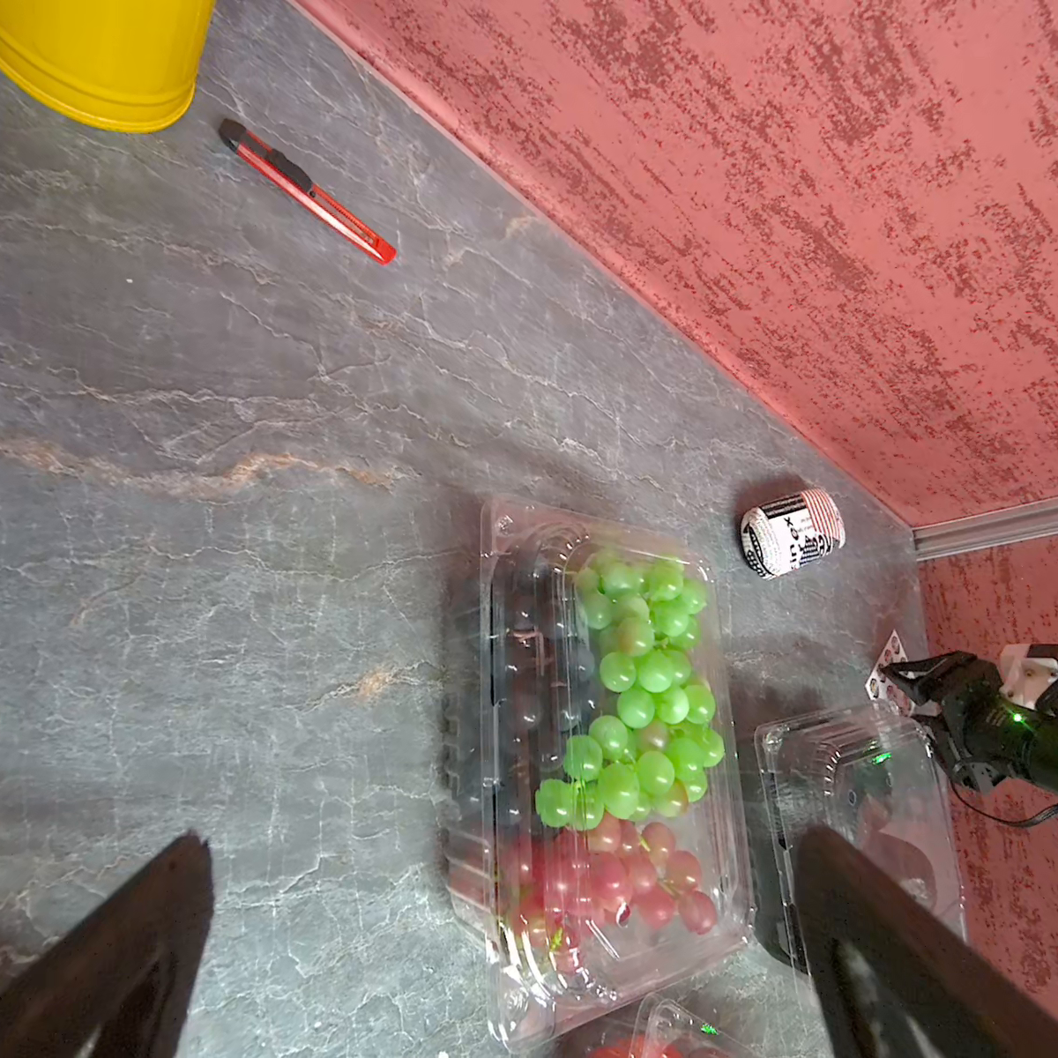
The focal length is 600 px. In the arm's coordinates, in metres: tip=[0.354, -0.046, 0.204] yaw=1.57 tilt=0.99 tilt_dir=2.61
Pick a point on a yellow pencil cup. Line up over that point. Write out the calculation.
Yellow pencil cup: at (101, 56)
Where the gripper would land: (212, 795)
Gap right in the image ≈ -0.092 m
Gap up in the image ≈ 0.268 m
Image right, in the arm's axes = (cos(yaw), sin(yaw)) = (cos(1.57), sin(1.57)) = (0.001, 1.000)
Image up, in the arm's axes = (-sin(yaw), cos(yaw)) = (-1.000, 0.001)
Move = gap right * image right + gap up * image up = -0.092 * (0.001, 1.000) + 0.268 * (-1.000, 0.001) = (-0.268, -0.092) m
Goal = tip + move = (0.354, -0.046) + (-0.268, -0.092) = (0.086, -0.138) m
Distance to move = sqrt((-0.268)^2 + (-0.092)^2) = 0.283 m
Lined up before the move (within 0.02 m)? 0.283 >= 0.02, so no
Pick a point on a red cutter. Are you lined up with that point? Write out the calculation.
Red cutter: at (266, 160)
Where the gripper would land: (212, 795)
Gap right in the image ≈ -0.020 m, ignoring height (the point only appears right of the landing spot because of the viewpoint)
Gap up in the image ≈ 0.292 m
Image right, in the arm's axes = (cos(yaw), sin(yaw)) = (cos(1.57), sin(1.57)) = (0.001, 1.000)
Image up, in the arm's axes = (-sin(yaw), cos(yaw)) = (-1.000, 0.001)
Move = gap right * image right + gap up * image up = -0.020 * (0.001, 1.000) + 0.292 * (-1.000, 0.001) = (-0.292, -0.020) m
Goal = tip + move = (0.354, -0.046) + (-0.292, -0.020) = (0.062, -0.066) m
Distance to move = sqrt((-0.292)^2 + (-0.020)^2) = 0.293 m
Lined up (within 0.02 m)? 0.293 >= 0.02, so no
